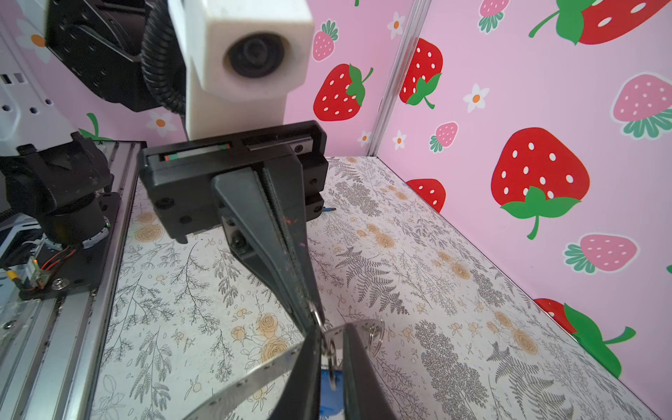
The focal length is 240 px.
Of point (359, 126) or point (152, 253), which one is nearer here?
point (152, 253)

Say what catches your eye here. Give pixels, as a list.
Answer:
- grey band (254,375)
- keys (331,385)

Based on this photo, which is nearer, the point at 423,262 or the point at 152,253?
the point at 152,253

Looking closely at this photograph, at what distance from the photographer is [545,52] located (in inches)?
18.80

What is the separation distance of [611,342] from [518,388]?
0.250 m

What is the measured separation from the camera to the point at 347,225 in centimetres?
54.0

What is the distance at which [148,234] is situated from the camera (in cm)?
39.8

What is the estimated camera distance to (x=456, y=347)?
372 millimetres

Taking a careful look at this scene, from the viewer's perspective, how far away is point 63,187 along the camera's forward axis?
0.917 feet

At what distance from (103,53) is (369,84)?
739 mm

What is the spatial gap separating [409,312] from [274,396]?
0.240 m

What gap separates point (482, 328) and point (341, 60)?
71.0 centimetres

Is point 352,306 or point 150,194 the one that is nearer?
point 150,194

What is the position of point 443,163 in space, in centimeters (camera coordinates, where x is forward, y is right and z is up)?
(69.3, 32.7, 11.1)

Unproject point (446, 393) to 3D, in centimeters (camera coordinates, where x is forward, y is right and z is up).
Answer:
(31.8, 15.5, -24.0)

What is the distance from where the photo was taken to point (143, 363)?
26.7 cm

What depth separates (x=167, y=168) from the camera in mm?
109

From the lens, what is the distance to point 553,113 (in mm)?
476
